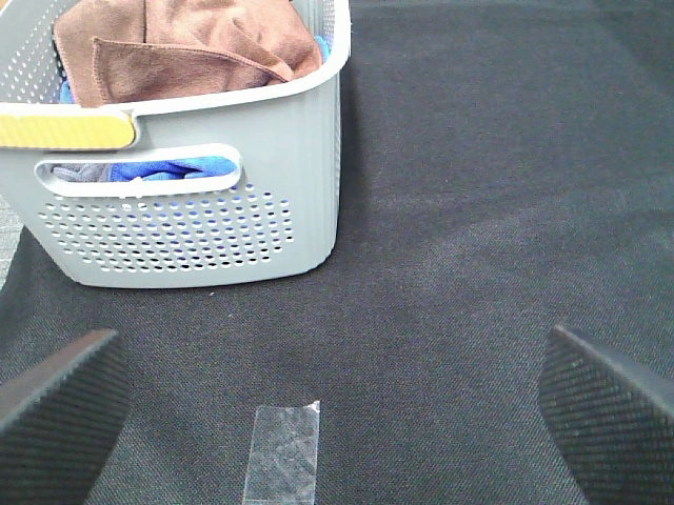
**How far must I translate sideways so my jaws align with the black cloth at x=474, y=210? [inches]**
5.2 right

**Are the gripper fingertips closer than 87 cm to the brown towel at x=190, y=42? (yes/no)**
yes

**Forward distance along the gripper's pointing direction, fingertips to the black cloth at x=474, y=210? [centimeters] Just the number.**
34.6

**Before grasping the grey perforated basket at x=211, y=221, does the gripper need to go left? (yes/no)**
yes

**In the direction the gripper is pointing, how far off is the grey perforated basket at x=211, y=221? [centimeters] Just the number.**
24.0

